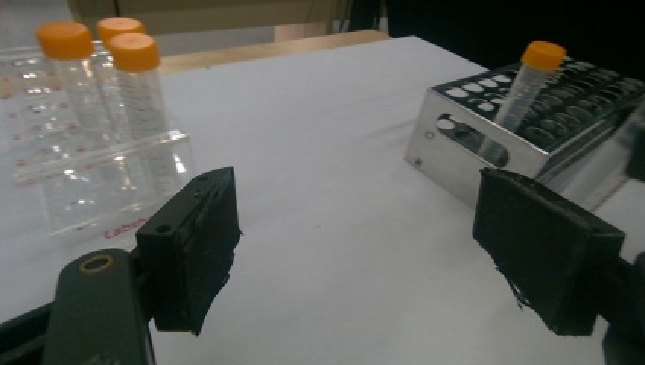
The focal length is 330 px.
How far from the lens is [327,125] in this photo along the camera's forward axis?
34.6 centimetres

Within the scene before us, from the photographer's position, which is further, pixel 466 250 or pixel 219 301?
pixel 466 250

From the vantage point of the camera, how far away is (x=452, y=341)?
18.9 centimetres

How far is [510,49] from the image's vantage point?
102.1 centimetres

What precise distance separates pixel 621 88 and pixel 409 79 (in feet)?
0.743

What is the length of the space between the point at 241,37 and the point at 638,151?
7.827ft

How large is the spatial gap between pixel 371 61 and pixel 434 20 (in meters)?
0.935

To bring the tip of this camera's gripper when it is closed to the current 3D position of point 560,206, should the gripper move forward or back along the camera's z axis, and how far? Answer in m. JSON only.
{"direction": "back", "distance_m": 0.040}

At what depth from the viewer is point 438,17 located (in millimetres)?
1220

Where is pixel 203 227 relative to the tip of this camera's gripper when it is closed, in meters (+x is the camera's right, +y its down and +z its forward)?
(-0.036, 0.008, -0.039)

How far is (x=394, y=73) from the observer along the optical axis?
0.470 meters

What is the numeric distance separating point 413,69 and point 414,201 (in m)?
0.290

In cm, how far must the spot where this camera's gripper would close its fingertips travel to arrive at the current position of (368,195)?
16.4

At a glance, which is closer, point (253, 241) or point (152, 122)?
point (152, 122)

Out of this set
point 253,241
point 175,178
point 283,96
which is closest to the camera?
point 175,178

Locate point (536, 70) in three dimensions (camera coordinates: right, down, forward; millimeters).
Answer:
(135, -70, 206)

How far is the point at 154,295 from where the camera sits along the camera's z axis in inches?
2.62

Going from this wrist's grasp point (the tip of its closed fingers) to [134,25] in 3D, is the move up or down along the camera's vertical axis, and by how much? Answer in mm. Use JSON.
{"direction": "up", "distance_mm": 83}

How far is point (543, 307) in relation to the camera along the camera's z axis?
2.93 inches

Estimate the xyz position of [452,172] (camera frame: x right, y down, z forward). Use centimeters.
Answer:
(11.0, -0.8, 27.8)

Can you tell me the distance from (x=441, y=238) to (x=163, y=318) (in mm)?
218

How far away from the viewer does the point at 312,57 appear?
1.571ft

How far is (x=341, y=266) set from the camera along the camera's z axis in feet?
0.716

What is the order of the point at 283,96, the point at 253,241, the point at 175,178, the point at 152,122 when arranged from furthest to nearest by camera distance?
1. the point at 283,96
2. the point at 253,241
3. the point at 175,178
4. the point at 152,122

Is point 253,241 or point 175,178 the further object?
point 253,241

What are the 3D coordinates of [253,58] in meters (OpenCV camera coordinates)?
(-0.105, -0.188, 0.500)

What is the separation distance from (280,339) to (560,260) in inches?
5.82
